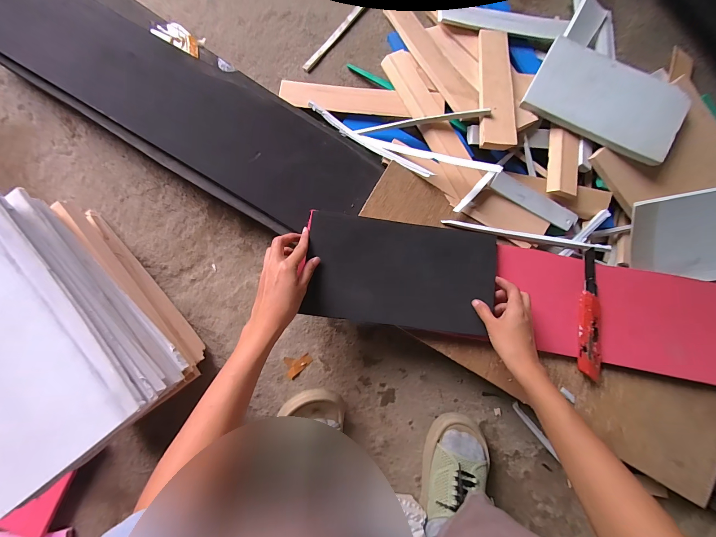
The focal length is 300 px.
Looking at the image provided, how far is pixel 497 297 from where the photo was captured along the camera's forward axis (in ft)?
1.504

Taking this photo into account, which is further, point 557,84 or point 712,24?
point 712,24

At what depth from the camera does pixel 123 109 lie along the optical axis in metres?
0.464

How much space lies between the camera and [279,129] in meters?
0.484

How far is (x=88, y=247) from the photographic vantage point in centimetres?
39.0

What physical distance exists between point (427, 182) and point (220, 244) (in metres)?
0.360

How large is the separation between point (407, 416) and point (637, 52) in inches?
33.60

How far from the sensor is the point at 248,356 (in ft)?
1.120

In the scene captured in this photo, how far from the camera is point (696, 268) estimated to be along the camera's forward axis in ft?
1.714

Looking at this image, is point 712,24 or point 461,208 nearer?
point 461,208

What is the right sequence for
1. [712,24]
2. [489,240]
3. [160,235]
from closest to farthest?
[489,240]
[160,235]
[712,24]

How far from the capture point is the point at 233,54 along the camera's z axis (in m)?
0.548

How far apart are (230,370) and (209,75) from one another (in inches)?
17.13

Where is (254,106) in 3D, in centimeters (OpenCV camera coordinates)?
(-16.0, -25.0, 47.1)

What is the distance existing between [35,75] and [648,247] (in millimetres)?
987

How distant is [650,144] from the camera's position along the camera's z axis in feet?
1.563

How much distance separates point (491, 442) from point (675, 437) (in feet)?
0.949

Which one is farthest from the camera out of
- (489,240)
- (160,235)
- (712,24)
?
(712,24)

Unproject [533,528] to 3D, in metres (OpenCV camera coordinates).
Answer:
(0.305, 0.452, 0.528)

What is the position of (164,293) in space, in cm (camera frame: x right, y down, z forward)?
(-31.5, 4.1, 49.7)

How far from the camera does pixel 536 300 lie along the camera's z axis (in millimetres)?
528

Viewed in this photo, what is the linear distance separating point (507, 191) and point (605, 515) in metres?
0.411

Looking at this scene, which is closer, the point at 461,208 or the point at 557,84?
the point at 461,208
